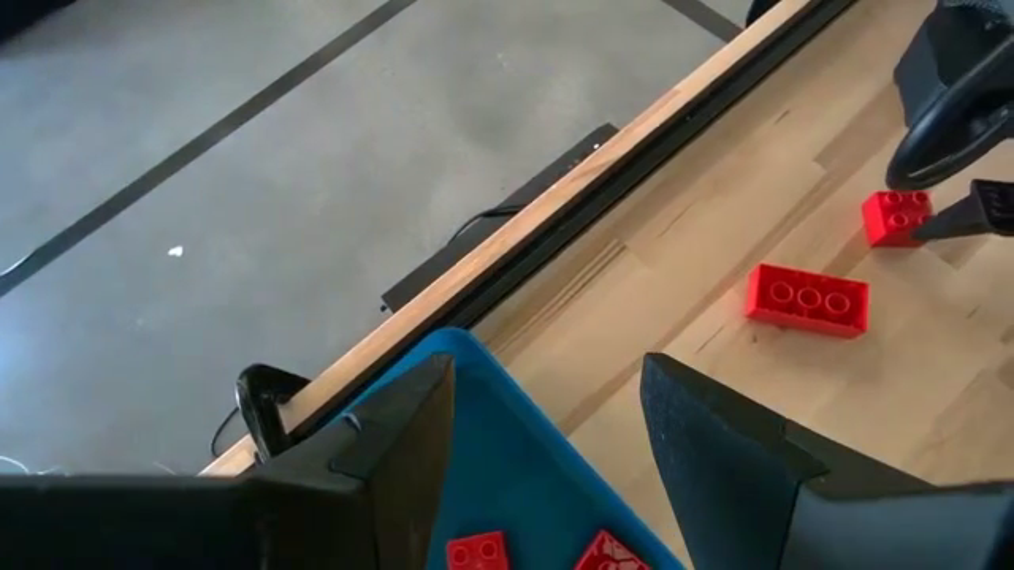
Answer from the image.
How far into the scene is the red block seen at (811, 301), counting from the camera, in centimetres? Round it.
Approximately 31cm.
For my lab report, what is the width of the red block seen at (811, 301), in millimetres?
Just about 35mm.
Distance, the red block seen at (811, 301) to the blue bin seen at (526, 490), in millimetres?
It's about 211mm.
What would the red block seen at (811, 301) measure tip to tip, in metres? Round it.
It's about 0.07m long.
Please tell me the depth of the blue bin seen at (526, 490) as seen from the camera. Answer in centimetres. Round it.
It's roughly 31cm from the lens.
